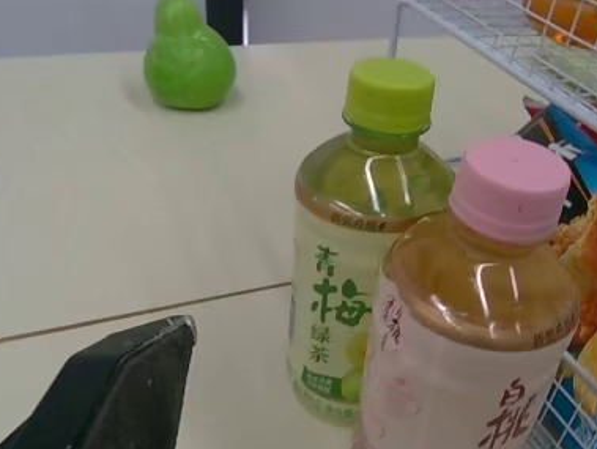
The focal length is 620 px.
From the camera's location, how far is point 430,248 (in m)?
0.18

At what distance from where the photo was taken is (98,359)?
78 mm

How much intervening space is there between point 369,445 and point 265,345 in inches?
3.83

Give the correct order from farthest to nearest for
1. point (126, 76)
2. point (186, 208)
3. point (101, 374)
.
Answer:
point (126, 76) → point (186, 208) → point (101, 374)

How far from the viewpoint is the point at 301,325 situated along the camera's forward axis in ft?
0.84

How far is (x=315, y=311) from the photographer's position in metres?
0.24

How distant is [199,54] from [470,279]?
1.281 ft

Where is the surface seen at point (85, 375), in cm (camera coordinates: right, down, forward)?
(-2.5, 1.8, 7.5)

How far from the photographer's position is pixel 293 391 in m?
0.28

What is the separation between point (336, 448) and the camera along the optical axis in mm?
255

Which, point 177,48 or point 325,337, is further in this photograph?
point 177,48

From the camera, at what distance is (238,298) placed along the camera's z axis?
0.33 metres

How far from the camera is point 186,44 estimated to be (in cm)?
50.8

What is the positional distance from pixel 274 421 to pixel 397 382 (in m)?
0.09

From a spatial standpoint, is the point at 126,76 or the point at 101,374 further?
the point at 126,76

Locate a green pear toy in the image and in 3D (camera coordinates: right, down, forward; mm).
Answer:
(189,55), at (-85, -132, 508)

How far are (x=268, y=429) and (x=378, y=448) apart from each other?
6.6 cm

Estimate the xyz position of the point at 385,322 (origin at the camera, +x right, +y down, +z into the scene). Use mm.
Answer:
(27, 31, 193)
